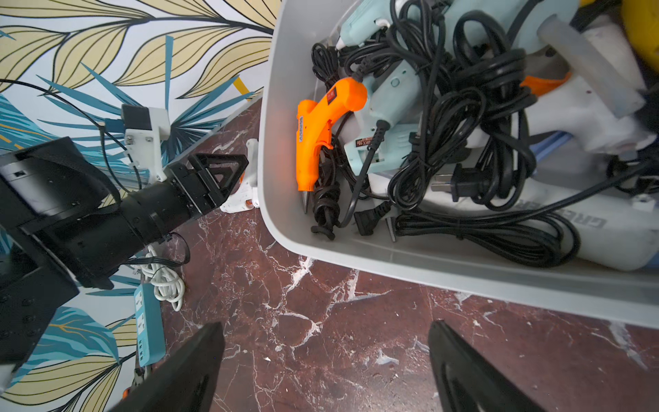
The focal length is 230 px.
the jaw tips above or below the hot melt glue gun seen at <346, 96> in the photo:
below
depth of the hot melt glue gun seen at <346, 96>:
0.210 m
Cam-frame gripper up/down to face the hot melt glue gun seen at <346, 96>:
up
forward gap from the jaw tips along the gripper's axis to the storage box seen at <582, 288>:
0.030 m
